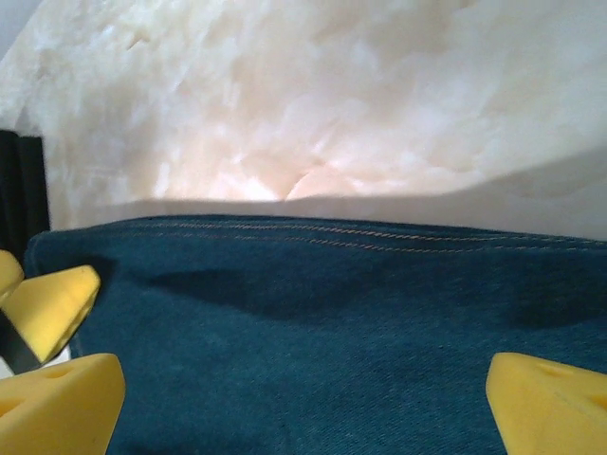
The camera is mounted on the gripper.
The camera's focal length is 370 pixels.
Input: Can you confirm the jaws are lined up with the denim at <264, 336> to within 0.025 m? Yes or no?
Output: No
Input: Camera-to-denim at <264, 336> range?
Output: 0.187 m
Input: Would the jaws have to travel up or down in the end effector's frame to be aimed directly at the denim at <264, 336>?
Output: Down
